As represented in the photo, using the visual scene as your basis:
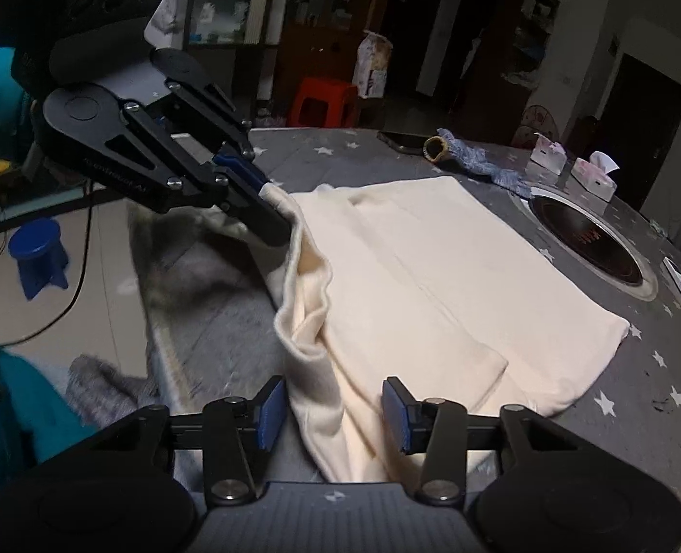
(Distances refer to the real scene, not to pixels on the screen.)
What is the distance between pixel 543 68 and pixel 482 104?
1.026 meters

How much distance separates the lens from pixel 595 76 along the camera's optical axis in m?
2.956

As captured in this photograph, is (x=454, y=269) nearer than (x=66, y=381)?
No

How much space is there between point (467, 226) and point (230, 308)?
0.252 meters

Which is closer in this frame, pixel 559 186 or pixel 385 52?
pixel 559 186

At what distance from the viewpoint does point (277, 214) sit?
0.183 meters

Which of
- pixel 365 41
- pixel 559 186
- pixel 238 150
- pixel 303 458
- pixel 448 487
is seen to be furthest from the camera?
pixel 365 41

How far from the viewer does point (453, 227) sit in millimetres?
341

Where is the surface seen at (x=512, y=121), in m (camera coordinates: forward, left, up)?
(3.592, -2.010, 1.840)

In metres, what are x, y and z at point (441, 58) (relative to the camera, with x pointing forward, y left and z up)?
(4.090, -1.372, 2.969)

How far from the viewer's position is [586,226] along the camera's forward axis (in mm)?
521

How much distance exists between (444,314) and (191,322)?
0.522 ft

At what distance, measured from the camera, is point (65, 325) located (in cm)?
88.0

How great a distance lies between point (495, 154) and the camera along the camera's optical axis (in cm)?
68.4

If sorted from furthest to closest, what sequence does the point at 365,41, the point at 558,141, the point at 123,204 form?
1. the point at 558,141
2. the point at 365,41
3. the point at 123,204

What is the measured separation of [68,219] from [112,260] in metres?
0.416

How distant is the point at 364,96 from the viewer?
2135 millimetres

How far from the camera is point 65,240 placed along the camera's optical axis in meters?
1.130

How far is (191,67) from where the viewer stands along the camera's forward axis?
192 mm

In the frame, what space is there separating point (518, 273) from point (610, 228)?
45.5cm

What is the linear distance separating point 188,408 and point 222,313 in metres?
0.068

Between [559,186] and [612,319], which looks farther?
[559,186]

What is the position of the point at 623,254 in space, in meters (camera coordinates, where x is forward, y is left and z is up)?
(0.478, -0.489, 0.045)
